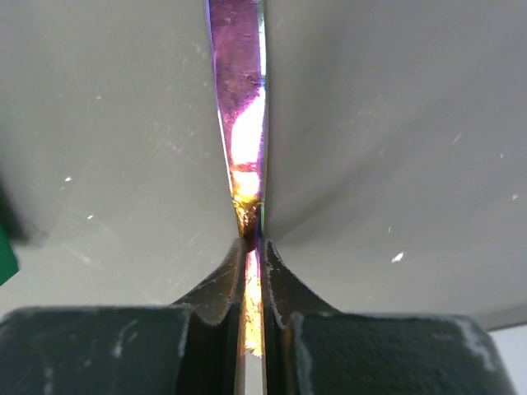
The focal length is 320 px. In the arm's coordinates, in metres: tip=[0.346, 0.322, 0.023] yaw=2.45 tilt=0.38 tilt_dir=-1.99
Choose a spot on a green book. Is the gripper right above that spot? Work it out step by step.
Green book: pixel (8, 261)
Spot straight below the gripper: (256, 239)
Offset right in the image ~ -0.121 m
Offset up in the image ~ -0.014 m
Image right, in the arm's axes = (cos(yaw), sin(yaw)) = (cos(2.45), sin(2.45)) = (-0.770, 0.638)
Image up, in the arm's axes = (-sin(yaw), cos(yaw)) = (-0.638, -0.770)
Move = offset right * image right + offset up * image up = -0.121 * (-0.770, 0.638) + (-0.014) * (-0.638, -0.770) = (0.102, -0.066) m
Target = tip + move = (0.346, 0.322) + (0.102, -0.066) = (0.448, 0.256) m
Length of the move = sqrt(0.102**2 + (-0.066)**2) = 0.121 m
Lined up (within 0.02 m)? 0.121 >= 0.02, so no
